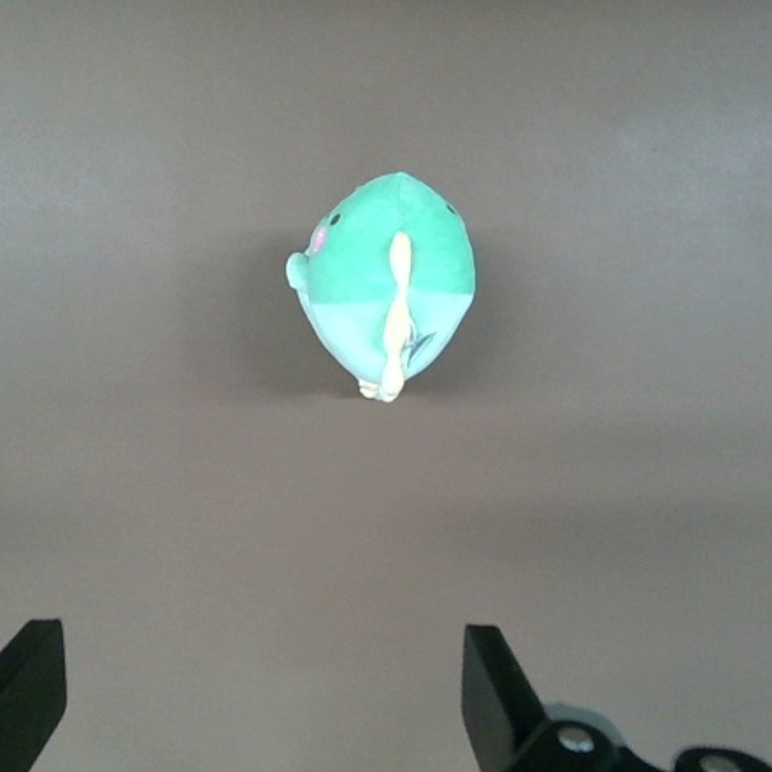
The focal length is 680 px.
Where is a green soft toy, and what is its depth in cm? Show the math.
Position in the image: (383, 278)
Edges: (323, 342), (457, 214)
Size in pixels = sqrt((457 - 323)^2 + (342 - 214)^2) = 185 px
Real size ≈ 11.2 cm
Depth = focal length * real size / size in pixels = 680 * 11.2 / 185 = 41.2 cm
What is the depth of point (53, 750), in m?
0.65
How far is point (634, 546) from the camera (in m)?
0.60
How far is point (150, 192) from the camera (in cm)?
55.4
